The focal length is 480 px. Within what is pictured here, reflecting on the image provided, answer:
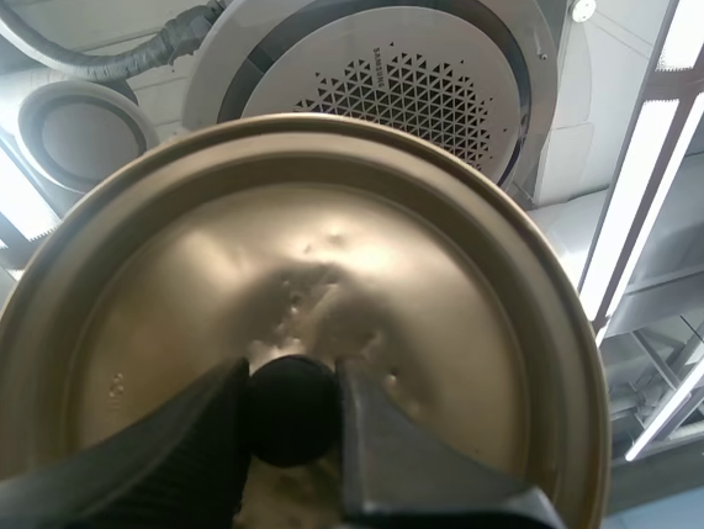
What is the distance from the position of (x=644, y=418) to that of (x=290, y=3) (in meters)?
4.58

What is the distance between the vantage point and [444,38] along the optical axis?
1.07m

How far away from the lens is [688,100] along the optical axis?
1.34 m

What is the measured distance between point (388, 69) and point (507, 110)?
370 mm

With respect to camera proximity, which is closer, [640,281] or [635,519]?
[640,281]

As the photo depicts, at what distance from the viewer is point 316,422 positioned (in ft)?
0.39

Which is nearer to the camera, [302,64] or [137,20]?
[302,64]

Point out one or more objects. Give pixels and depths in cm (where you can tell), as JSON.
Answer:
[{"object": "lid", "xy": [354, 276]}, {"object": "black knob", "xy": [291, 407], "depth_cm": 12.0}]

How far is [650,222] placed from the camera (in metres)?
1.73

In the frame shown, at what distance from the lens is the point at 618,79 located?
1818 mm

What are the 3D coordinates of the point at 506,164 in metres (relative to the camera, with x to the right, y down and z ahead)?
(0.447, -0.290, 1.391)

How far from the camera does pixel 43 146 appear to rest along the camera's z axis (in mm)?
1188

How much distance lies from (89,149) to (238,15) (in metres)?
0.54

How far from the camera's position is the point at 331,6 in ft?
3.29

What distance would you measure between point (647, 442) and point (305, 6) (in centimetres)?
469.8

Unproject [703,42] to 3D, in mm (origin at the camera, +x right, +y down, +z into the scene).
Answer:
(892, -564, 1208)

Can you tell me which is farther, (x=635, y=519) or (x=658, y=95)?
(x=635, y=519)

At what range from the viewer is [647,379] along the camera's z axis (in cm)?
397.6
